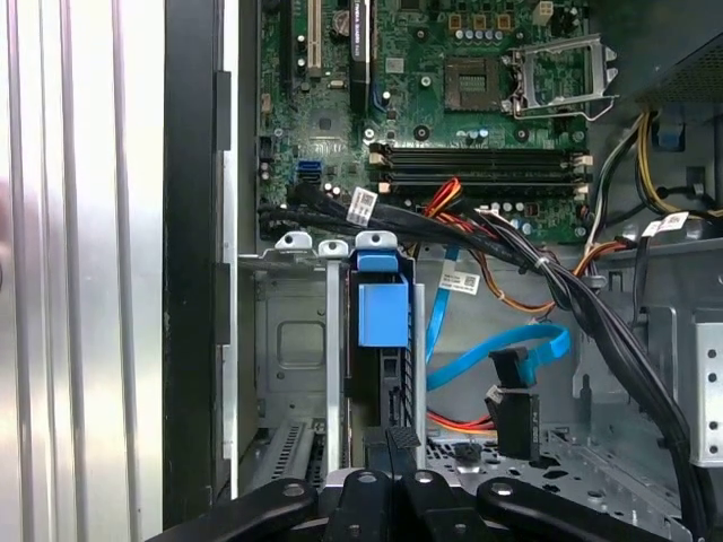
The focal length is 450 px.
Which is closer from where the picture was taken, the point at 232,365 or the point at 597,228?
the point at 232,365

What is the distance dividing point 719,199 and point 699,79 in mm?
117

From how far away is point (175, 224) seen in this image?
0.169 m

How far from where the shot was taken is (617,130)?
1.129 ft

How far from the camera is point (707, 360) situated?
187mm

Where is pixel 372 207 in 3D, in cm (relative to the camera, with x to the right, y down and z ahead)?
(0.8, -3.9, 25.3)

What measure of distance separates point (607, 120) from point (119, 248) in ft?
1.269

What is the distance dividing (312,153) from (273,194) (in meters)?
0.042

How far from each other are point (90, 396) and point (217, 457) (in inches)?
8.95

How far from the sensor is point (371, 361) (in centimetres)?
19.2

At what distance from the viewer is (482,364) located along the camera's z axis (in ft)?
1.138

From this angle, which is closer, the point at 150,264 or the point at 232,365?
the point at 232,365

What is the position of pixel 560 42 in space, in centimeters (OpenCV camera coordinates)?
(14.6, -16.8, 32.0)

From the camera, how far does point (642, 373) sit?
22.2cm

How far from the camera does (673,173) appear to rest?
1.136ft

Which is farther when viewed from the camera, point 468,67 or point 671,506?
point 468,67

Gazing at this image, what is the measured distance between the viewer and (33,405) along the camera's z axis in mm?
339

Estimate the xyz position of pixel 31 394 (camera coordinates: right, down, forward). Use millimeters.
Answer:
(-251, 91, 339)

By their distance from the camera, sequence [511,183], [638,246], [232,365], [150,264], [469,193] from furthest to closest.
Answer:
[150,264] → [469,193] → [511,183] → [638,246] → [232,365]

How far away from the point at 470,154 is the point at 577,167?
79mm

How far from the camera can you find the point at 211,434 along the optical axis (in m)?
0.169

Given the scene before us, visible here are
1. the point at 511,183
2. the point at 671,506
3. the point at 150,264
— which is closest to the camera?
the point at 671,506

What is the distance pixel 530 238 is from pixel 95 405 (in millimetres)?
353
